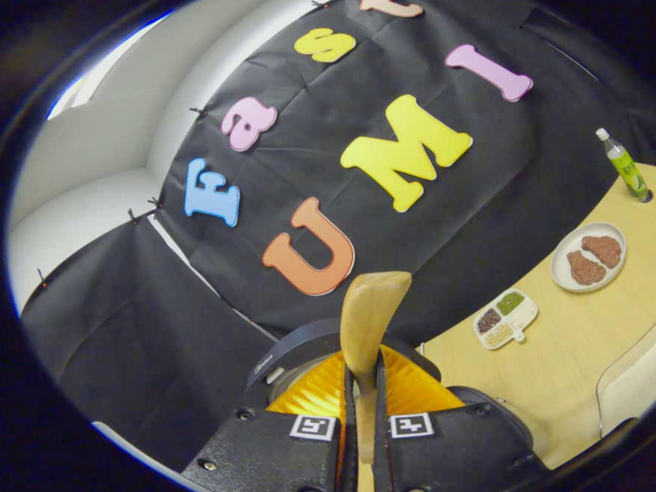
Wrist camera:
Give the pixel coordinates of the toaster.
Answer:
I can't answer that: there isn't a toaster in the photo.
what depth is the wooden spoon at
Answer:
The wooden spoon sits 4.1 inches from the camera.
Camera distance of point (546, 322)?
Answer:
The photo places point (546, 322) at a depth of 12.8 inches.
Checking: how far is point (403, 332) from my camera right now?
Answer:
Point (403, 332) appears at a camera distance of 29.1 inches.
